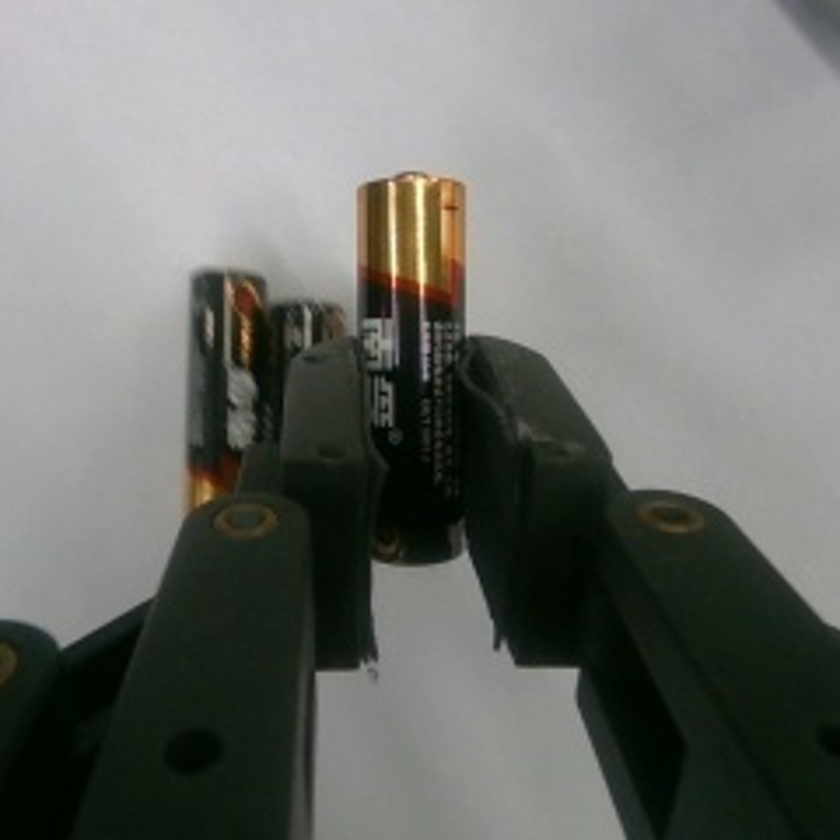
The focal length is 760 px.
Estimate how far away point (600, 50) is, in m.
0.144
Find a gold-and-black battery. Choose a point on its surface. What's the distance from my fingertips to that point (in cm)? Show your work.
Where the fingertips would meet: at (416, 464), depth ~ 11.2 cm
Gold-and-black battery: at (414, 358), depth ~ 9.1 cm
Ahead = object depth - fingertip depth = 9.1 - 11.2 = -2.1 cm
Right of the fingertips ~ -0.2 cm
Down from the fingertips ~ -1.4 cm
Straight-line distance = sqrt(ahead**2 + right**2 + down**2) = sqrt((-2.1)**2 + (-0.2)**2 + (-1.4)**2) = 2.5 cm
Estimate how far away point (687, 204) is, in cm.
14.2
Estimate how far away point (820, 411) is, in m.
0.140
